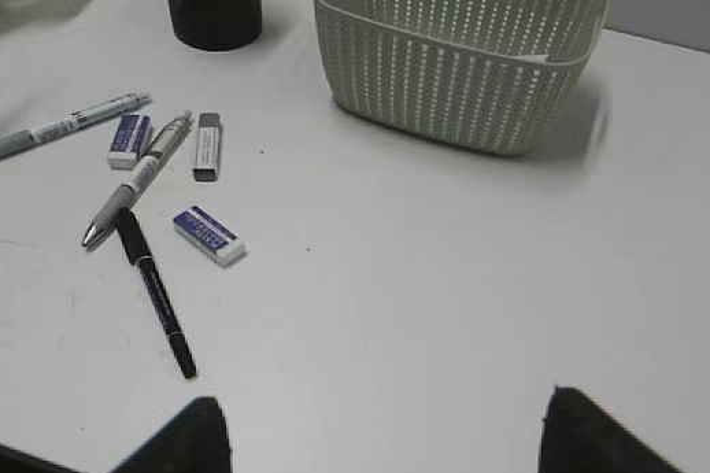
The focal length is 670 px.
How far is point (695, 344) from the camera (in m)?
0.415
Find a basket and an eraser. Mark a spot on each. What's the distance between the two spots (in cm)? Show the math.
Basket: at (455, 70), depth ≈ 45.6 cm
Eraser: at (209, 233), depth ≈ 42.7 cm
Gap in the image plane ≈ 19.5 cm
Depth gap = 45.6 - 42.7 = 2.9 cm
Straight-line distance = √(gap in the image plane² + depth gap²) = √(19.5² + 2.9²) = 19.7 cm
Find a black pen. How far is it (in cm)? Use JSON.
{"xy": [158, 303], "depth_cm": 39.5}
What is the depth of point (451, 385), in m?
0.384
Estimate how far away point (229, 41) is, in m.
0.570
